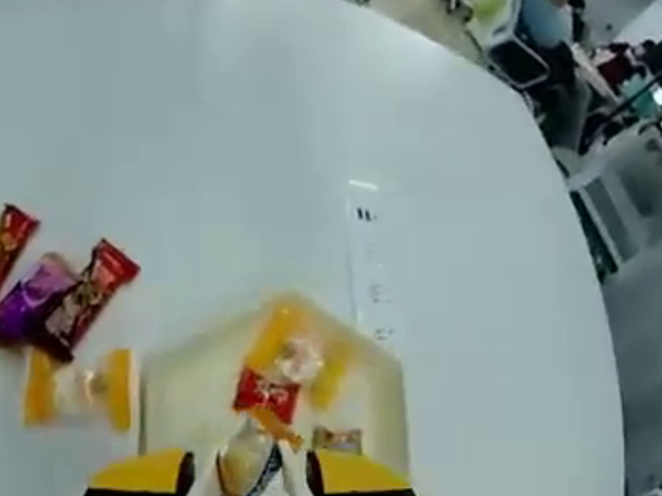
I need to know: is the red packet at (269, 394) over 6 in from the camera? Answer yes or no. Yes
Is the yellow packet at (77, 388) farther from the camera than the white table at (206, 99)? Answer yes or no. No
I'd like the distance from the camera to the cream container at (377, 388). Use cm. 31.0 cm
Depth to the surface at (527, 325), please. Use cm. 49.1 cm
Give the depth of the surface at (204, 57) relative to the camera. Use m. 0.405 m
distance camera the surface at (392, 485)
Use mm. 80 mm
